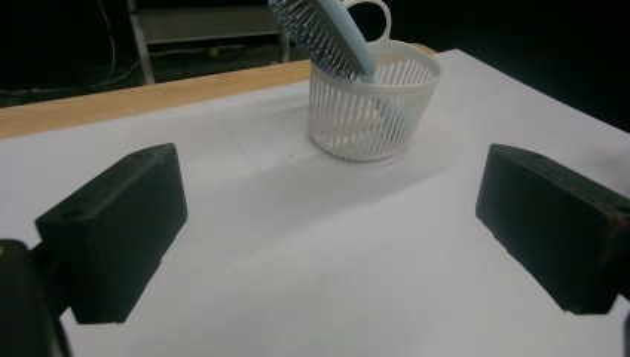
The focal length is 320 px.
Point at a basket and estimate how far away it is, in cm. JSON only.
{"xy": [364, 115], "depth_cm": 30.3}
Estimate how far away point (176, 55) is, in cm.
193.6
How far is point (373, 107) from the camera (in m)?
0.30
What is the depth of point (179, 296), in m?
0.22
